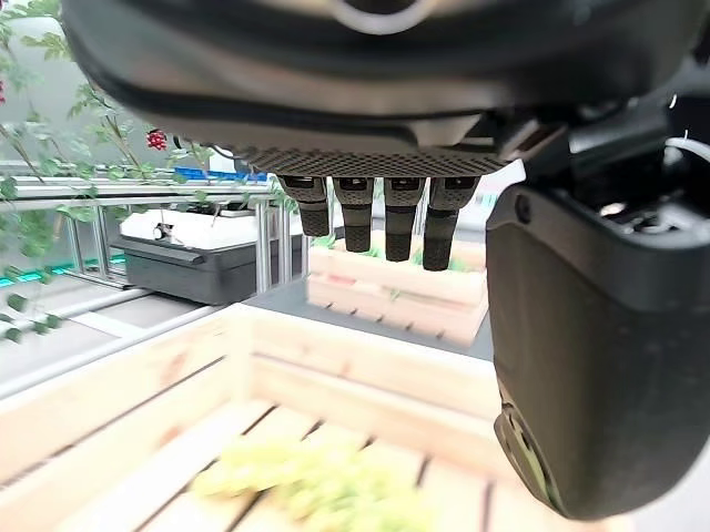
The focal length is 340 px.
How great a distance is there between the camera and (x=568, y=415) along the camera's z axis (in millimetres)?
62

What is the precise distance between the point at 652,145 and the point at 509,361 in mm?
51

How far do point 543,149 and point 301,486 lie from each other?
1.146 feet

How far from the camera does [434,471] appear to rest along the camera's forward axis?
14.54 inches

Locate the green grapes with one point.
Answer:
(322, 481)

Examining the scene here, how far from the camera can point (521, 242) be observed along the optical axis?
0.066 meters

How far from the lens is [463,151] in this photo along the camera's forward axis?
6.3cm

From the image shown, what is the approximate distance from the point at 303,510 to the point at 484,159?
34.5 centimetres

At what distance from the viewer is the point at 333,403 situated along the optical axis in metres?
0.416

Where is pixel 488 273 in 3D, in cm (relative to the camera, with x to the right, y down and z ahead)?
(2.9, -0.1, 8.5)

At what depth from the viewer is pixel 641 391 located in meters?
0.051

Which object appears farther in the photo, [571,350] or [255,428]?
[255,428]

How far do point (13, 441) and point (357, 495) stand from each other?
0.882 ft

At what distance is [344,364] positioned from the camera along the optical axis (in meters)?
0.400

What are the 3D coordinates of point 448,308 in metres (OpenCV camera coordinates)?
(0.150, 0.062, 0.676)

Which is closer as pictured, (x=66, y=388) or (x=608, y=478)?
(x=608, y=478)

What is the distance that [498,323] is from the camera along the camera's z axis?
0.281ft
